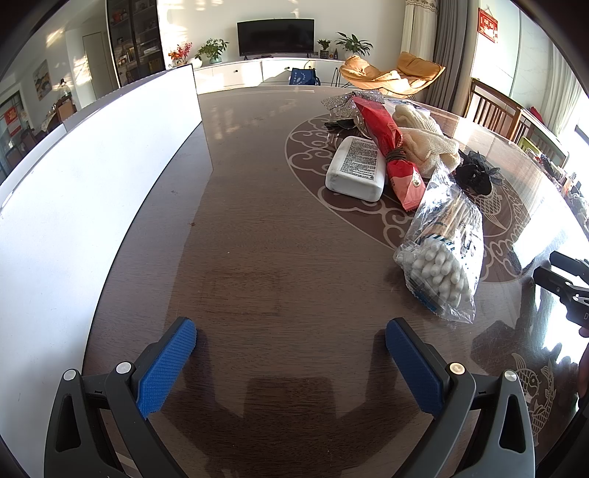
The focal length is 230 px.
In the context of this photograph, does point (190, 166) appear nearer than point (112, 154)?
No

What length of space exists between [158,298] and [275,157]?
15.1cm

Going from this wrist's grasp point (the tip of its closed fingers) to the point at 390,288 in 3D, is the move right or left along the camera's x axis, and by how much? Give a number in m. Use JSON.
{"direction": "right", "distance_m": 0.056}

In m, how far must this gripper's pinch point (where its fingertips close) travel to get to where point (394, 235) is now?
0.082

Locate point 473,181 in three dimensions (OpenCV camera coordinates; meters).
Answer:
(0.200, -0.075, 0.171)

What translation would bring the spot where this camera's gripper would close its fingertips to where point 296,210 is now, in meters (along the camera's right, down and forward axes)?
(0.005, -0.062, 0.017)

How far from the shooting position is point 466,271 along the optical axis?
8.4cm

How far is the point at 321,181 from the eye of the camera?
166 mm

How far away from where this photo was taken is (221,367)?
0.089m

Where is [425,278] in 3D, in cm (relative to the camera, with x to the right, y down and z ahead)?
(6.8, 1.4, 9.6)

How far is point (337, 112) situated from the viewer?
21.6 cm

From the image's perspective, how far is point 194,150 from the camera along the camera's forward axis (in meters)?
0.207

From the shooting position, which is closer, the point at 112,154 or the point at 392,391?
the point at 392,391

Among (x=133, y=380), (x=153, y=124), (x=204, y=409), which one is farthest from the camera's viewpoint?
(x=153, y=124)

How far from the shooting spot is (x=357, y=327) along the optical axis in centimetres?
10.0

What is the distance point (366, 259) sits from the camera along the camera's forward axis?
0.123 m

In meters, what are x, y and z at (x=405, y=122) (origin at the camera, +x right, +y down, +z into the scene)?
(0.122, -0.134, 0.182)

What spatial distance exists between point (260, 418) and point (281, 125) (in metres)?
0.275

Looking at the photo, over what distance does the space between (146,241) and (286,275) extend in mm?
102

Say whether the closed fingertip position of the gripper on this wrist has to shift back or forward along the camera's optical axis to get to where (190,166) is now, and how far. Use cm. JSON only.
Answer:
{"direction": "forward", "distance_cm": 5.7}

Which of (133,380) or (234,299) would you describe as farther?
(234,299)

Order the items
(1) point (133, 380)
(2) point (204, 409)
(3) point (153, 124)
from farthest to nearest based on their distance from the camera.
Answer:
1. (3) point (153, 124)
2. (2) point (204, 409)
3. (1) point (133, 380)

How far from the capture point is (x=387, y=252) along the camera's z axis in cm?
12.7

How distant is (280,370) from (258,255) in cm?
6.4

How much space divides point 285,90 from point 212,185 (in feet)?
1.097

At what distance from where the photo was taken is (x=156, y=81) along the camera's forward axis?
136 millimetres

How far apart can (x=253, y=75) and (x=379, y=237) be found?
2.981m
